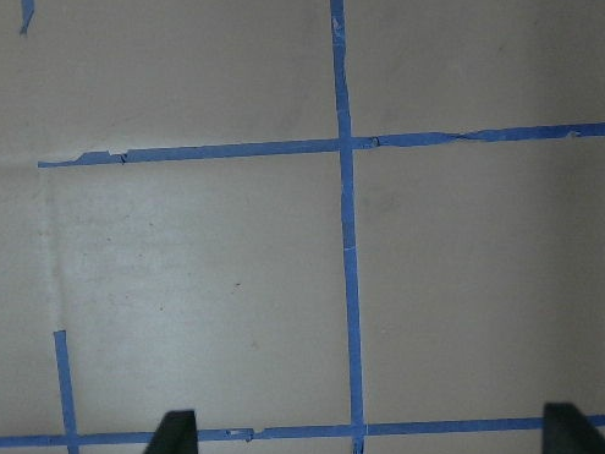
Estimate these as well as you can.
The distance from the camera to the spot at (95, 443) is 50.1cm.
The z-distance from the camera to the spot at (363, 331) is 47.2cm.
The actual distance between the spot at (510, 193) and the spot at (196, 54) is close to 27.3cm.
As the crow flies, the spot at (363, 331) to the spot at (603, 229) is 20.9cm.
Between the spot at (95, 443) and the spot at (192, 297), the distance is 15.6cm.
